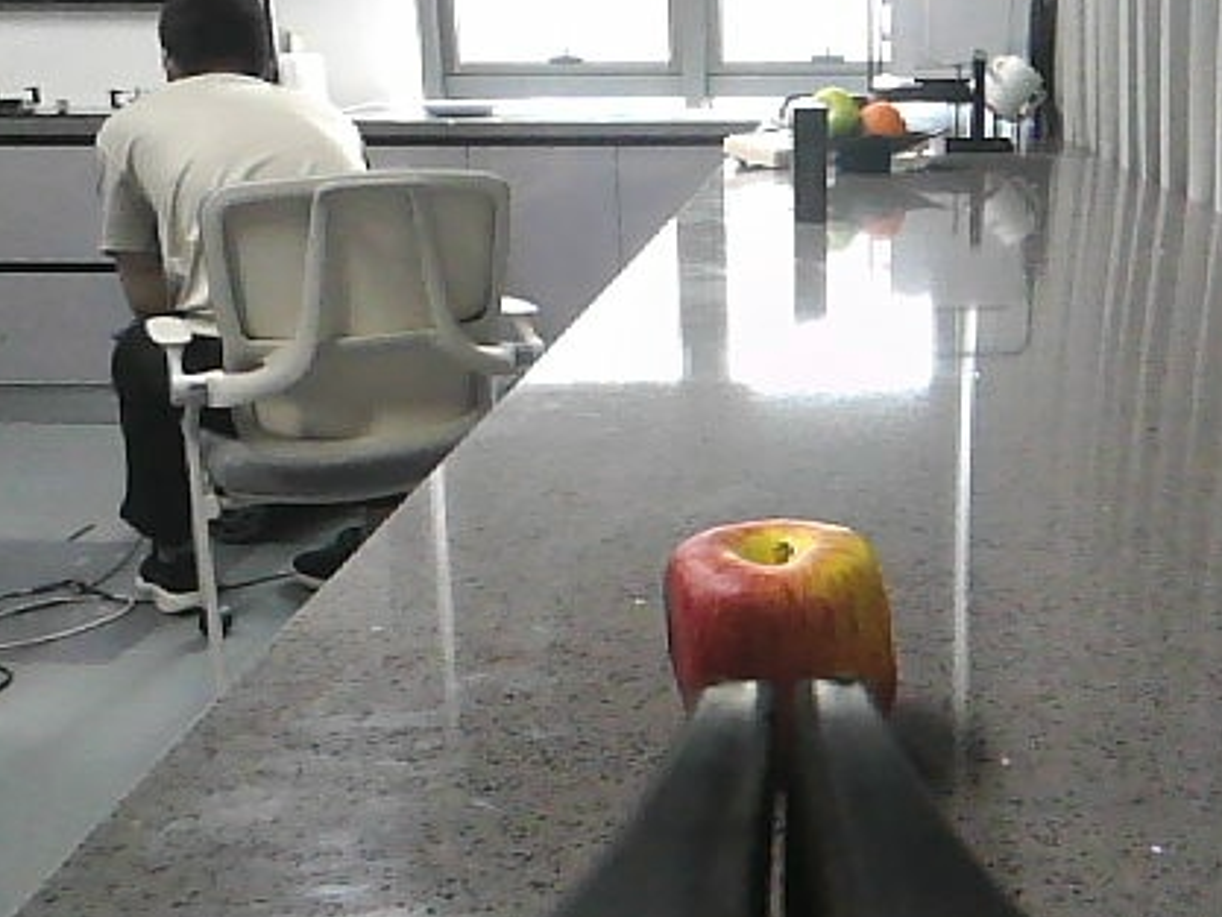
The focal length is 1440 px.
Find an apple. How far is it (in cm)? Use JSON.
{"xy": [772, 599], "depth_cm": 39.8}
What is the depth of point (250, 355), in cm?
220.0
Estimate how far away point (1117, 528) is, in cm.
63.4
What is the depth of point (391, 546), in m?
0.628
